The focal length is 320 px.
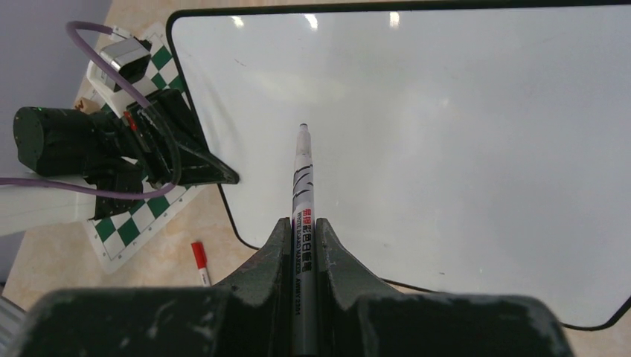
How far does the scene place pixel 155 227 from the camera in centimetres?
52.3

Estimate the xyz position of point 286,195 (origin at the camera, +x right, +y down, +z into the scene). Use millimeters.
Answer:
(-32, 17, 351)

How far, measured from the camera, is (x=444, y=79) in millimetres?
223

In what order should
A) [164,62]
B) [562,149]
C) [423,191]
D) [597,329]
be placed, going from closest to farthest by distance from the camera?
1. [562,149]
2. [423,191]
3. [597,329]
4. [164,62]

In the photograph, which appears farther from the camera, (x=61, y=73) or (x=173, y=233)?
(x=61, y=73)

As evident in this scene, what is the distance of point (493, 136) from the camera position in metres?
0.235

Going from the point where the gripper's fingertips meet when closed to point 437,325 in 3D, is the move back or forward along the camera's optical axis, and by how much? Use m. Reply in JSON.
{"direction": "back", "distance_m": 0.116}

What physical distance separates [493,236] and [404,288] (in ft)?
0.439

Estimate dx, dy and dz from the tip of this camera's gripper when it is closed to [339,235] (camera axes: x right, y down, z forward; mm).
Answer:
(31, 40, 211)

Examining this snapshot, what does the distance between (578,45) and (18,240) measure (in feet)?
2.900

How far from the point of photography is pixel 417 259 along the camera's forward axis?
0.343m

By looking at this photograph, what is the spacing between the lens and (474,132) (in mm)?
239

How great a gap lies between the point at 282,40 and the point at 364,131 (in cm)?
9.7

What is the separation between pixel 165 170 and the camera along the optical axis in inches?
14.20

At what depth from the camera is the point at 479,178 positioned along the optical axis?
0.852 ft

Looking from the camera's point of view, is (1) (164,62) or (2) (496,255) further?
(1) (164,62)

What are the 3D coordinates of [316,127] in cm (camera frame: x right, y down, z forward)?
(0.1, -4.7, 28.3)

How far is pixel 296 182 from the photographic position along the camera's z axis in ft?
0.493

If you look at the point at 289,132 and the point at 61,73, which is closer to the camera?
the point at 289,132

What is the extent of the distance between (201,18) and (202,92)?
0.067m

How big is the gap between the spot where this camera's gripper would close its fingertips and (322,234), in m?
0.034

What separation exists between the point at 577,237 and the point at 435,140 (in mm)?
147

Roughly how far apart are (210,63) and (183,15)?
0.041 meters

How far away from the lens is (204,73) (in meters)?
0.287

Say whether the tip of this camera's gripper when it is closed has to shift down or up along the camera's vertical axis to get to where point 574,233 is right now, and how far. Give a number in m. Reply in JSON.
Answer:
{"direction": "down", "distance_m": 0.023}

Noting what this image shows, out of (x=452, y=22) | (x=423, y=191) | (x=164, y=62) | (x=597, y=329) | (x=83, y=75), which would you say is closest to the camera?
(x=452, y=22)

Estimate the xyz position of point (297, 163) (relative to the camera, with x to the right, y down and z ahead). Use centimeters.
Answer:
(-0.9, -0.8, 16.2)
